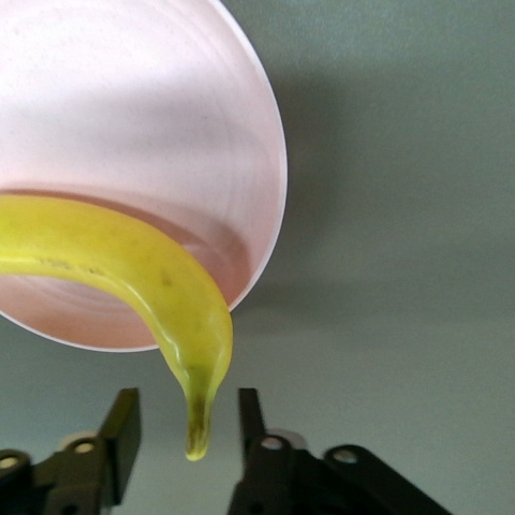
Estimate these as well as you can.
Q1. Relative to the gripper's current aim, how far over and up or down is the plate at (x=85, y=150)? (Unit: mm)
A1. 53 mm left, 108 mm up

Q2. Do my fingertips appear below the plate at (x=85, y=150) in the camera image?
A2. yes

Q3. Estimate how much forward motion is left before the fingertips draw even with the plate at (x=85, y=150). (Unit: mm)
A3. 56 mm

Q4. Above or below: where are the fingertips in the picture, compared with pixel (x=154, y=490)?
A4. above

